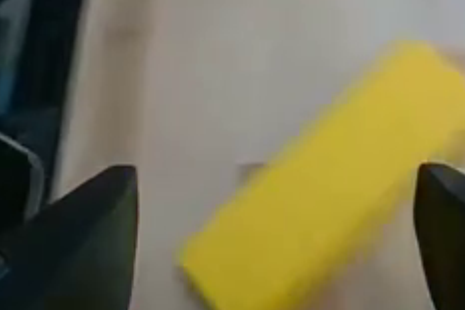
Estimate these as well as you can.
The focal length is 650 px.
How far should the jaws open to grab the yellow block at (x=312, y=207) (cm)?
2.6
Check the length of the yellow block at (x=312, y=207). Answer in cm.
7.5
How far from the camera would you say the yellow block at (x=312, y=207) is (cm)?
14.2
